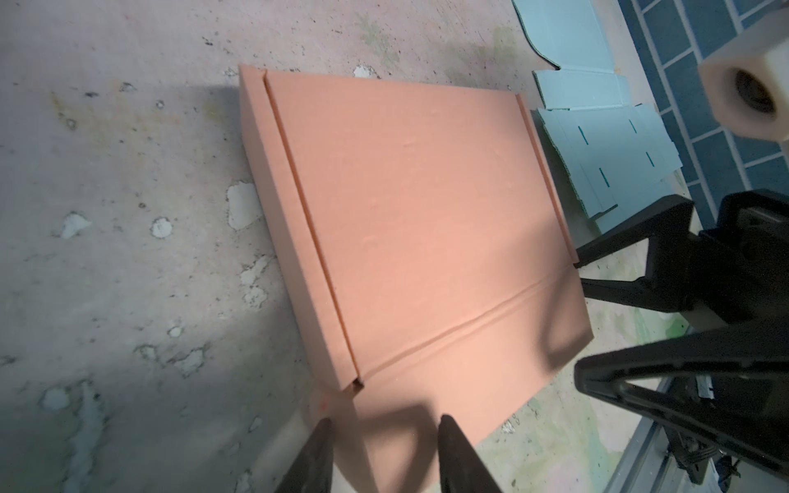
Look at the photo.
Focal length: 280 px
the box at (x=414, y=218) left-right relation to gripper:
right
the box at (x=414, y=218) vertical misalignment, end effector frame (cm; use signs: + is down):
-5
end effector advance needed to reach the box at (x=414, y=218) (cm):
5
